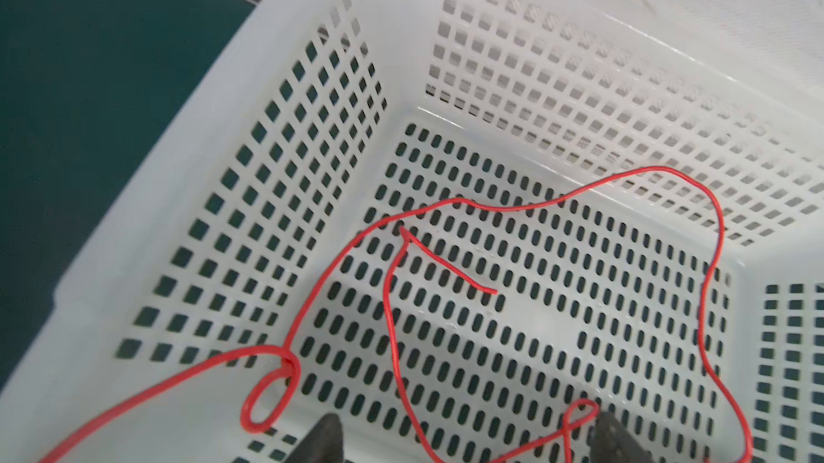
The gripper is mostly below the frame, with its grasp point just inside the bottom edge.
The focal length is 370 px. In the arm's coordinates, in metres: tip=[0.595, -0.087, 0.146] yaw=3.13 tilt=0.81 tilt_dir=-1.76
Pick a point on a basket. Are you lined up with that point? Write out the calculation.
Basket: at (128, 228)
Going straight down, the gripper lands at: (420, 397)
Error right in the picture ≈ -0.104 m
Error up in the picture ≈ 0.057 m
Picture right, in the arm's axes = (cos(yaw), sin(yaw)) = (cos(3.13), sin(3.13)) = (-1.000, 0.012)
Picture up, in the arm's axes = (-sin(yaw), cos(yaw)) = (-0.012, -1.000)
Move = error right × picture right + error up × picture up = -0.104 × (-1.000, 0.012) + 0.057 × (-0.012, -1.000) = (0.103, -0.058) m
New position = tip + move = (0.595, -0.087) + (0.103, -0.058) = (0.698, -0.145) m
Length of the move = √(0.103² + (-0.058)²) = 0.118 m
Lined up (within 0.02 m)? 0.118 ≥ 0.02, so no
